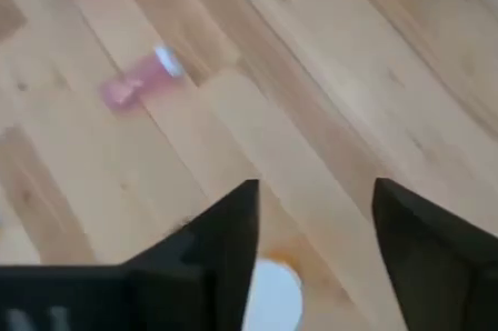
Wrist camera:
Q1. Determine if the orange bottle near 275,289 is positioned left of the end effector. (Y/N)
A1. Y.

Q2. up or down, gripper frame, gripper line to the orange bottle near 275,289, how far
[m]
A2. down: 0.101

Q3. Teleop check — nudging the hand 0.099 metres forward, would it still be short of the orange bottle near 275,289? (Y/N)
A3. N.

